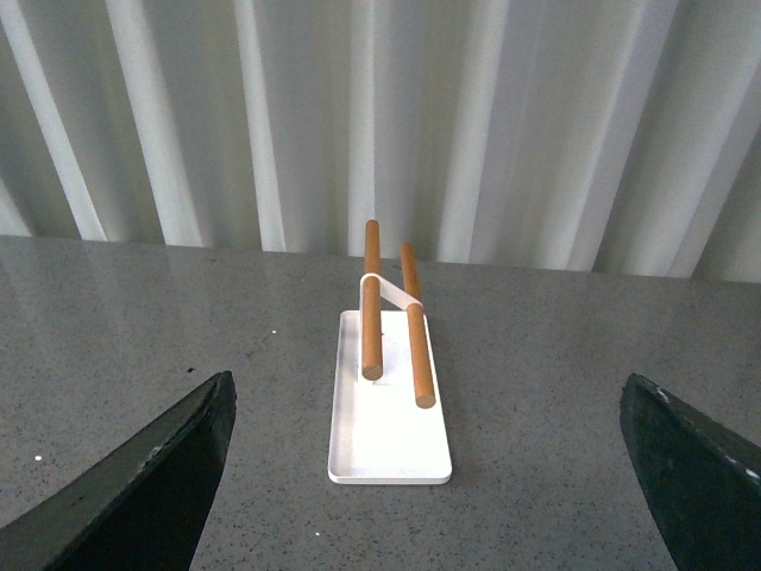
Input: Estimate the vertical offset, in the tool frame, from the end-effector axis to the white tray at [387, 440].
A. up 267 mm B. down 267 mm
Output: B.
Input: how much do we shift the wrist sideways to center the fingers on the white tray at [387, 440]
(in mm) Roughly is fine.
Output: Left 2 mm.
Input: Question for the scene: gripper goes 100 mm ahead in its facing direction — is the white tray at [387, 440] still beyond it?
A. No B. Yes
Output: B.
